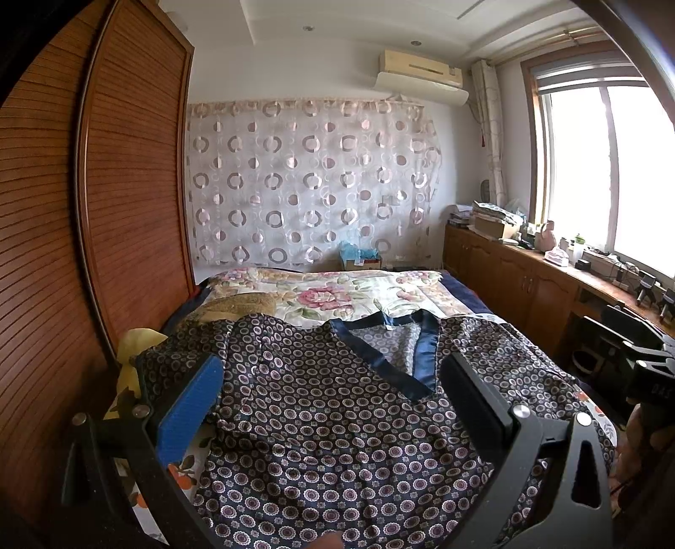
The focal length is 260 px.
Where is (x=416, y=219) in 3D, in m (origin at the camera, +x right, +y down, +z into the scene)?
(0.742, -0.564, 2.126)

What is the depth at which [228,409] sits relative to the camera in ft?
0.858

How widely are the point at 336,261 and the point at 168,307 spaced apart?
1.454 m

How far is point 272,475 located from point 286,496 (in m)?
0.027

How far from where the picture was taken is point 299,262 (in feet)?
7.101

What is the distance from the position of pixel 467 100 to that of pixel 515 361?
7.528ft

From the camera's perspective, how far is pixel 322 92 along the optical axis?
5.508 feet

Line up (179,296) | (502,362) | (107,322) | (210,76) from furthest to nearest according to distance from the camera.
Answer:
(210,76) > (179,296) > (107,322) > (502,362)

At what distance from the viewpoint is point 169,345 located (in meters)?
0.363

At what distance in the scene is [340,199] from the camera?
202.5 centimetres

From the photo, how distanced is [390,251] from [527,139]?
5.149 feet

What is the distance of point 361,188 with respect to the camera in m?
2.003

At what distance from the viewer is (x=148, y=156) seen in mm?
731

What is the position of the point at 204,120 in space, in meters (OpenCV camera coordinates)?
(-1.028, -1.348, 1.649)

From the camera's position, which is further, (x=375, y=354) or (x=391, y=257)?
(x=391, y=257)

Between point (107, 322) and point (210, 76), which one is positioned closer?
point (107, 322)

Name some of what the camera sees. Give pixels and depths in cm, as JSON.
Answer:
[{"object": "patterned shirt", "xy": [338, 444], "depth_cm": 25.9}]

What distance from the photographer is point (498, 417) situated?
0.201 ft
